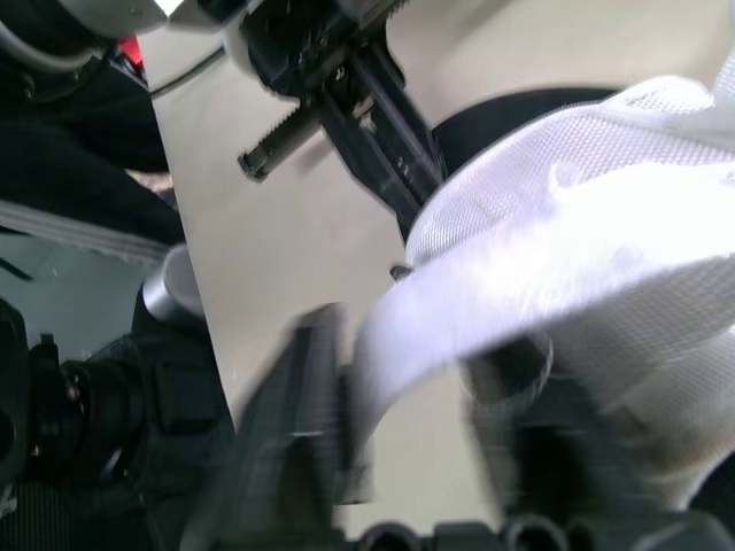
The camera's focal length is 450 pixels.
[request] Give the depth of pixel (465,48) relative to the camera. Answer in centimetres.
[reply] Maybe 20.6 centimetres.
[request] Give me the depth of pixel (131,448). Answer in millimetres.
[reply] Looks like 302 millimetres.
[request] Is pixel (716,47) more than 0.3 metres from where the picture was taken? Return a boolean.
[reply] false
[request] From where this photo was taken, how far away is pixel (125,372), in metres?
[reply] Approximately 0.323 metres.
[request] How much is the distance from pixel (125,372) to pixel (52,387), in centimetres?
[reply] The distance is about 5.7 centimetres.
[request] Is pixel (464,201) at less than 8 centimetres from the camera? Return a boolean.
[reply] false
